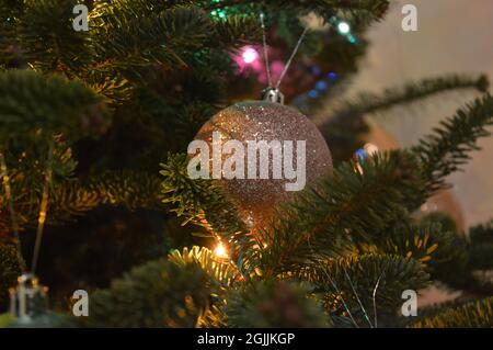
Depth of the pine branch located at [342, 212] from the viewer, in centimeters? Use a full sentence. In this image, the depth of the pine branch located at [342, 212] is roughly 33.5 cm.
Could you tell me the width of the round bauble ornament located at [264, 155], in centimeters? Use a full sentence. From the image, the width of the round bauble ornament located at [264, 155] is estimated at 6.5 cm.
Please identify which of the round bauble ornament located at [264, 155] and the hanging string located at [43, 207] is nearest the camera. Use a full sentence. Measured from the camera, the closer of the round bauble ornament located at [264, 155] and the hanging string located at [43, 207] is the hanging string.
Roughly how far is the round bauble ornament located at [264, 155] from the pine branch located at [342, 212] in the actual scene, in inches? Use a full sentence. Going straight from the round bauble ornament located at [264, 155] to the pine branch located at [342, 212] covers 3.0 in.
